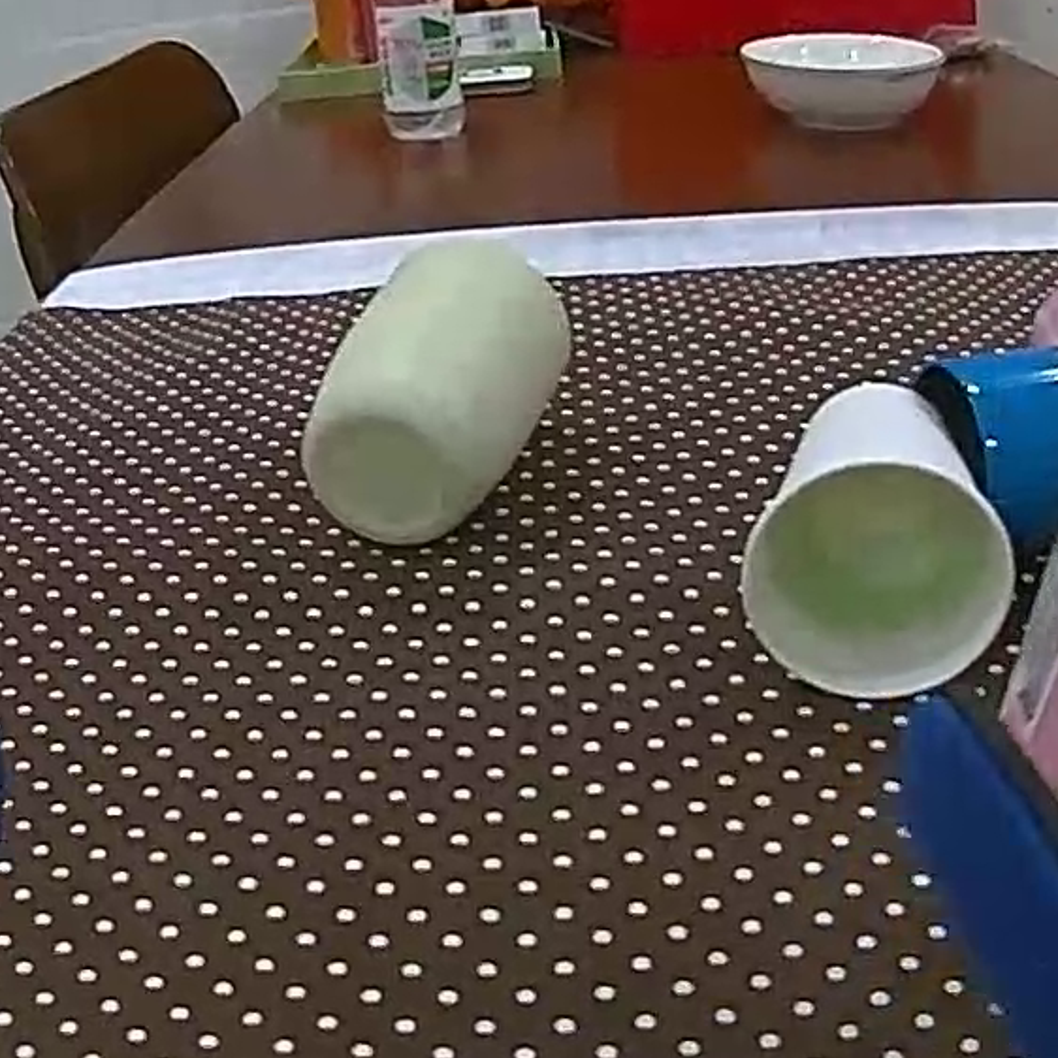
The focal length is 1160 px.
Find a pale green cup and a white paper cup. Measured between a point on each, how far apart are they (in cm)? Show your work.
Pale green cup: at (441, 422), depth ~ 37.1 cm
White paper cup: at (876, 537), depth ~ 31.2 cm
Difference in the image plane ~ 12.8 cm
Depth difference = 37.1 - 31.2 = 5.9 cm
Distance = sqrt(difference in the image plane**2 + depth difference**2) = sqrt(12.8**2 + 5.9**2) = 14.1 cm
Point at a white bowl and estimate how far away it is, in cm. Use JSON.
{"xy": [836, 74], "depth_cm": 83.1}
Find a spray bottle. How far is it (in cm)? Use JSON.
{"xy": [422, 16], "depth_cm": 91.6}
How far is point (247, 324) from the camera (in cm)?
60.3
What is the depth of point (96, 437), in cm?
50.1
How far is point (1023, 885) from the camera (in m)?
0.084
